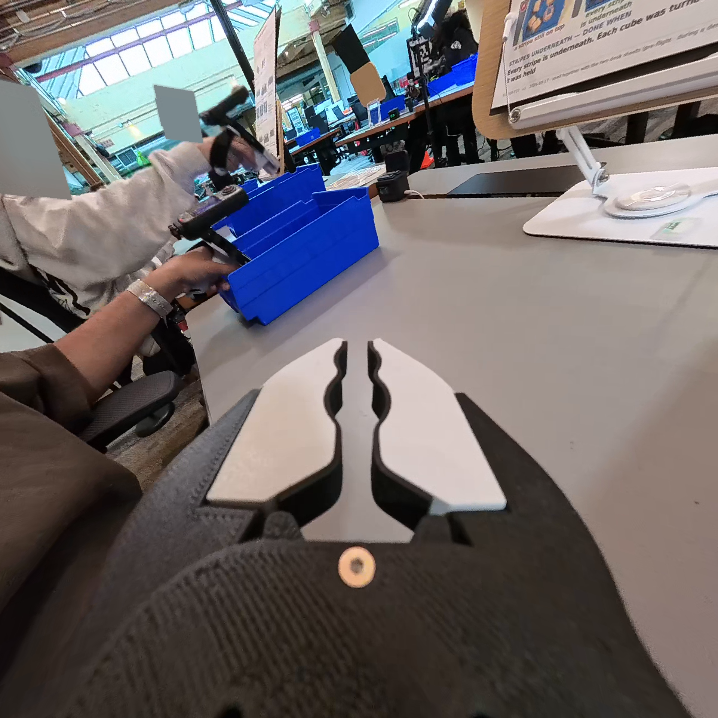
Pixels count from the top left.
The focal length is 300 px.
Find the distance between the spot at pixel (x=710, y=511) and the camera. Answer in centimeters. About 15.2 cm from the camera.
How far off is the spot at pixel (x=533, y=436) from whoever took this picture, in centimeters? That's 21.2 cm.
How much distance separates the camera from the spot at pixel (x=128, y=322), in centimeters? Approximately 43.0 cm.
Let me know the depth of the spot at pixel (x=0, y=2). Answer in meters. Close to 3.510 m.
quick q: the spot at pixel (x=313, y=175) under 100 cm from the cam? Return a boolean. True
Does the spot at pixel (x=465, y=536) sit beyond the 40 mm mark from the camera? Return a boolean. True
